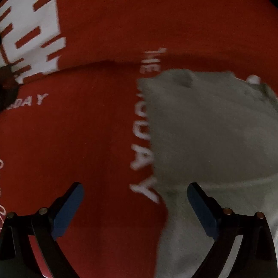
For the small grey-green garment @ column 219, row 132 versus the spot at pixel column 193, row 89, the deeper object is the spot at pixel column 193, row 89.
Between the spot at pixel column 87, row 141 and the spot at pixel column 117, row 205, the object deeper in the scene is the spot at pixel column 87, row 141.
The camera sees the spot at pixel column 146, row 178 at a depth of 0.15 m.
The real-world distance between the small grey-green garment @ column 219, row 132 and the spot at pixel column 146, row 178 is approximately 0.11 m.
